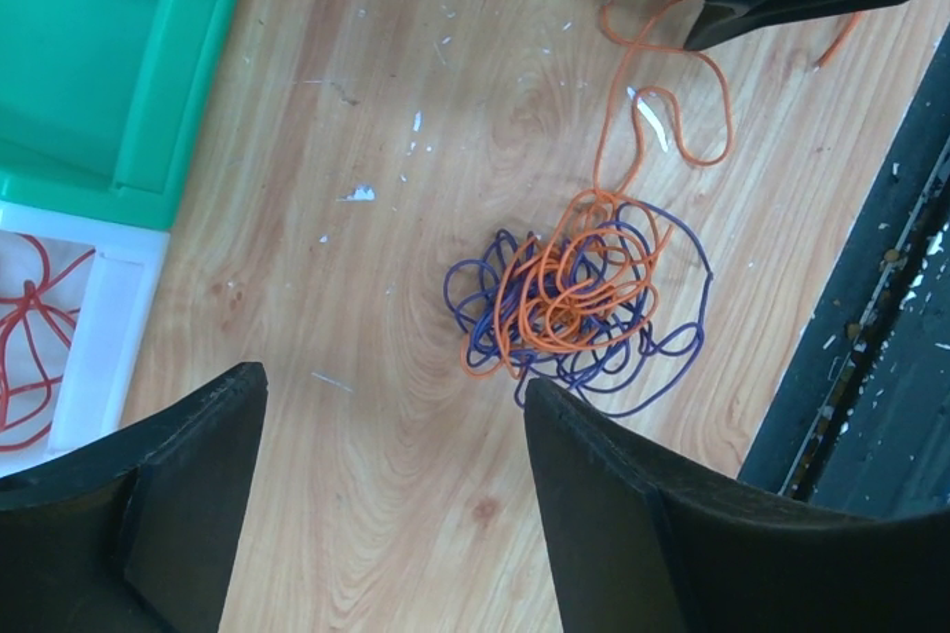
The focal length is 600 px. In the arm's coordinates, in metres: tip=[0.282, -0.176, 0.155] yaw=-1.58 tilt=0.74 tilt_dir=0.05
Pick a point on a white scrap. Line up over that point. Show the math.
White scrap: pixel (642, 106)
Where the gripper would land: (413, 307)
Error right in the picture ≈ 0.103 m
Error up in the picture ≈ 0.096 m
Picture right, in the arm's axes = (cos(yaw), sin(yaw)) = (cos(-1.58), sin(-1.58)) = (-0.009, -1.000)
Picture up, in the arm's axes = (-sin(yaw), cos(yaw)) = (1.000, -0.009)
Move = error right × picture right + error up × picture up = 0.103 × (-0.009, -1.000) + 0.096 × (1.000, -0.009) = (0.095, -0.104) m
New position = tip + move = (0.282, -0.176) + (0.095, -0.104) = (0.377, -0.280) m
Length of the move = √(0.095² + (-0.104)²) = 0.141 m
Already lined up (within 0.02 m)? 0.141 ≥ 0.02, so no
